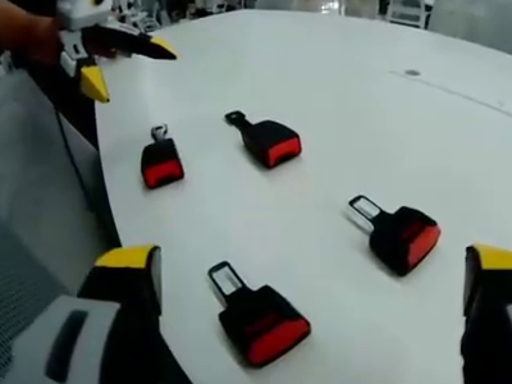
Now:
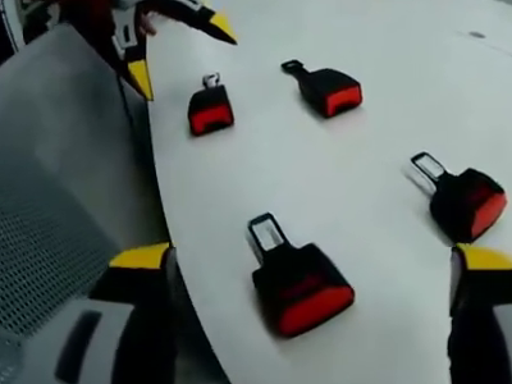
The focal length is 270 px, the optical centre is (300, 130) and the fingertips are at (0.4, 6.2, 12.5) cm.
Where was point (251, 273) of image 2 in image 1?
[217, 314]
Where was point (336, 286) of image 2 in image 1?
[293, 320]
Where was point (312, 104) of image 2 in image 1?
[255, 155]
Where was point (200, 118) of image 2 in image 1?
[152, 172]
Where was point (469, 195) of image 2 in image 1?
[403, 230]
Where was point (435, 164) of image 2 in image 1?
[372, 205]
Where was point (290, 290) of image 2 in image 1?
[253, 326]
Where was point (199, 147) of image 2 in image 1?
[153, 200]
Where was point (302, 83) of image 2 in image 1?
[245, 135]
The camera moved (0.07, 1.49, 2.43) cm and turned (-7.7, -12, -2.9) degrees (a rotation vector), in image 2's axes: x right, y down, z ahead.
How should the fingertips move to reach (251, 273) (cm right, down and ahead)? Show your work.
Match in image 1: (217, 314)
Lens distortion: too large to triangulate
Depth ≈ 16.4 cm
Right of the camera ≈ -3.3 cm
Down from the camera ≈ 9.7 cm
Offset = (right, down, depth) - fingertips = (-3.3, 9.7, 16.4) - (0.4, 6.2, 12.5) = (-3.7, 3.5, 3.9) cm
Would closing now pinch that exact spot? no
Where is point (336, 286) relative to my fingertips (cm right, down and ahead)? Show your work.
Match in image 1: (293, 320)
Lens distortion: too large to triangulate
Depth ≈ 13.1 cm
Right of the camera ≈ 2.0 cm
Down from the camera ≈ 8.6 cm
Offset = (right, down, depth) - fingertips = (2.0, 8.6, 13.1) - (0.4, 6.2, 12.5) = (1.6, 2.4, 0.6) cm
Would closing now pinch that exact spot? no
